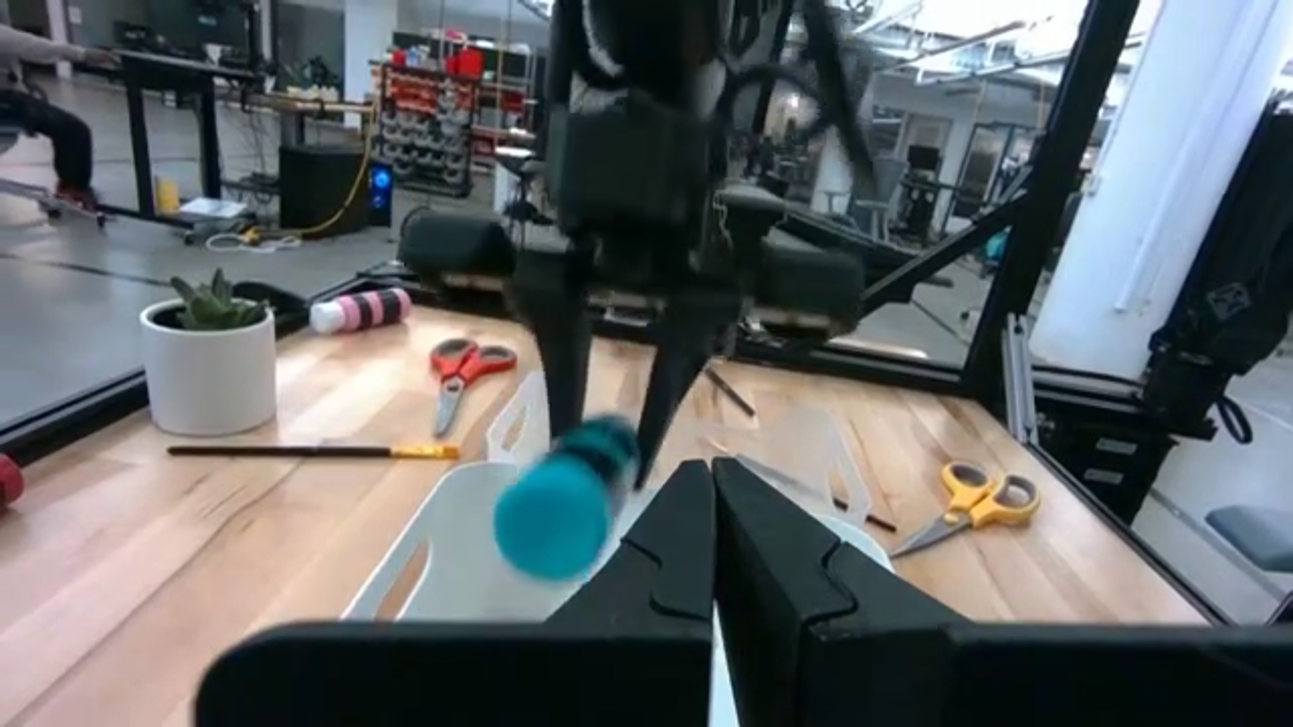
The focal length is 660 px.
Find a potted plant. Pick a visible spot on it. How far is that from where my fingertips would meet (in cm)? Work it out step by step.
Where the fingertips would meet: pixel (713, 485), depth ≈ 11.0 cm
Potted plant: pixel (209, 330), depth ≈ 42.2 cm
Forward = object depth - fingertip depth = 42.2 - 11.0 = 31.2 cm
Right of the fingertips ≈ -29.8 cm
Down from the fingertips ≈ -4.6 cm
Straight-line distance = sqrt(forward^2 + right^2 + down^2) = sqrt(31.2^2 + (-29.8)^2 + (-4.6)^2) = 43.4 cm
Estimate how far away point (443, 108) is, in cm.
409.6
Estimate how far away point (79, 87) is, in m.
3.959
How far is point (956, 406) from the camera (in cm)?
72.8
